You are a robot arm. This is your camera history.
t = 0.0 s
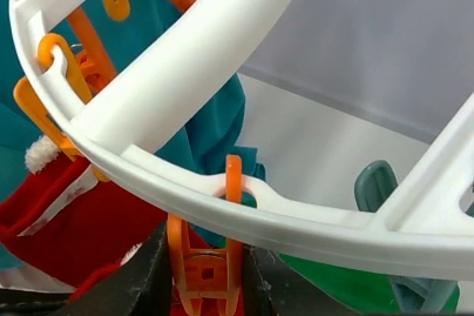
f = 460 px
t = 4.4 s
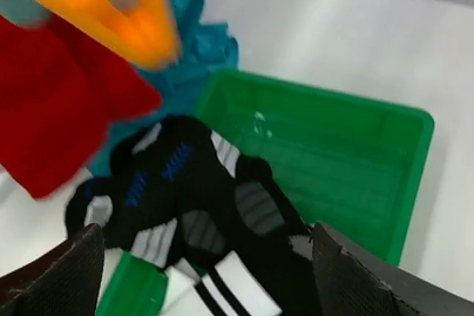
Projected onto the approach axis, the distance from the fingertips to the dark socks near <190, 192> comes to 8.1 inches.
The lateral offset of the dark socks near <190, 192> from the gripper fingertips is 0.7 inches to the left.
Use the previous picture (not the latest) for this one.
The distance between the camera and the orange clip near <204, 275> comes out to 5.1 inches.
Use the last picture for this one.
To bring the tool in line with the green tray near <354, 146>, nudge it right.
